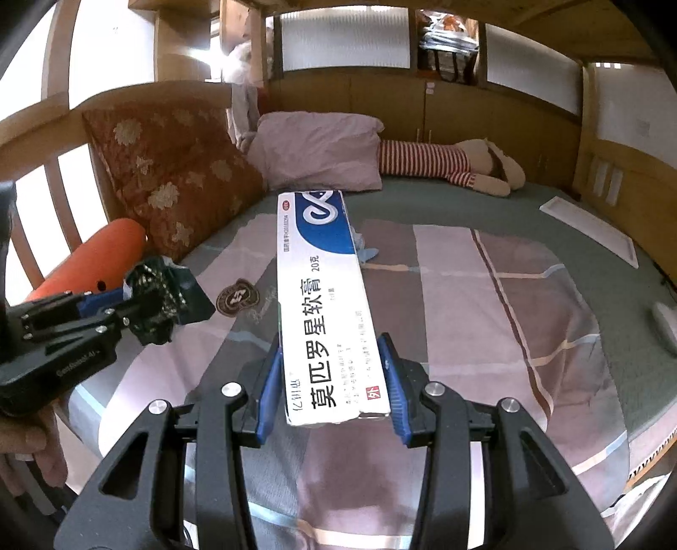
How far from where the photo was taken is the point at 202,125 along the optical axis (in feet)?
1.900

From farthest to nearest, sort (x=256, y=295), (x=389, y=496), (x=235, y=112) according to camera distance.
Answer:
(x=235, y=112), (x=256, y=295), (x=389, y=496)

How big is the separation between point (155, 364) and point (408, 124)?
54.62 inches

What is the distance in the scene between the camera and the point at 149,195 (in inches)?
17.73

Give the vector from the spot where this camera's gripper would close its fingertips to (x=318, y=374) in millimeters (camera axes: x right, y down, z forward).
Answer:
(-8, 2, -34)

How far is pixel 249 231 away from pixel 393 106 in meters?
1.036

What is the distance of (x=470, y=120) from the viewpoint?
1048 millimetres

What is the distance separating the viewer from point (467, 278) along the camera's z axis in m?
0.428

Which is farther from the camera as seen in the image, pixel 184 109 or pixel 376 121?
pixel 376 121

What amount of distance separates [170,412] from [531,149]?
1676 millimetres

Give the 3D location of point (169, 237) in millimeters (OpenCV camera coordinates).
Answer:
(-349, -79, 466)

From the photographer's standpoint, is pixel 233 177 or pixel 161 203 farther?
pixel 233 177

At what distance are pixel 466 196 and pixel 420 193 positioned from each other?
176 millimetres

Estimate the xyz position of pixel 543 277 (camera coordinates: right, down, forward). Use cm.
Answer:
(42.7, 0.5, 41.3)

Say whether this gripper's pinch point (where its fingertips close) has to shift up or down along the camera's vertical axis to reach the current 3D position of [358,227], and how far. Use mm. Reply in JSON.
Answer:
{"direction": "up", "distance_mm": 147}

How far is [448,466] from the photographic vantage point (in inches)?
1.77

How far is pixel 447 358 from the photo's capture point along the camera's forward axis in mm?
297

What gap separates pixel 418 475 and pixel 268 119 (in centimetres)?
112.9

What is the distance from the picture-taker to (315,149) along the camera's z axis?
2.720 feet

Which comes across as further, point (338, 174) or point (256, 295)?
point (338, 174)

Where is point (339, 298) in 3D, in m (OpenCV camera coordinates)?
(0.001, 0.010, 0.116)

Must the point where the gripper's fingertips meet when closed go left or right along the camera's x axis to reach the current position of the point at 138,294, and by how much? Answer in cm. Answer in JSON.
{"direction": "left", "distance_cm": 14.3}

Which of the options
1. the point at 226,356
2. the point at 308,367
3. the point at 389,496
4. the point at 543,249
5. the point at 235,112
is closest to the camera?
the point at 308,367

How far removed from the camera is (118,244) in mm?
375

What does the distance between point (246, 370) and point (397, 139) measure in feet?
4.519

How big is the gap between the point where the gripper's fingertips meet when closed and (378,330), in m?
0.225

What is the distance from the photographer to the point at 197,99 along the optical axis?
58.9 cm
